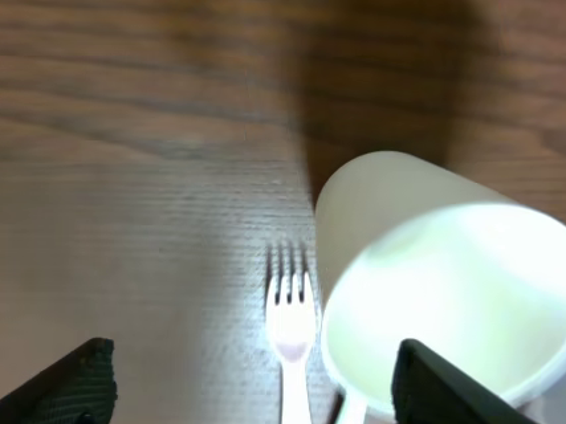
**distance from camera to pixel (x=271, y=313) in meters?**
0.222

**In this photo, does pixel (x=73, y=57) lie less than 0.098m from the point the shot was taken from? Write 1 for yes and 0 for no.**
0

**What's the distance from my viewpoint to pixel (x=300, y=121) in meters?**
0.185

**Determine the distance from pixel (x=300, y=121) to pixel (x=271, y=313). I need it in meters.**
0.099

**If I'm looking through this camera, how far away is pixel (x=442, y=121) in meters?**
0.192

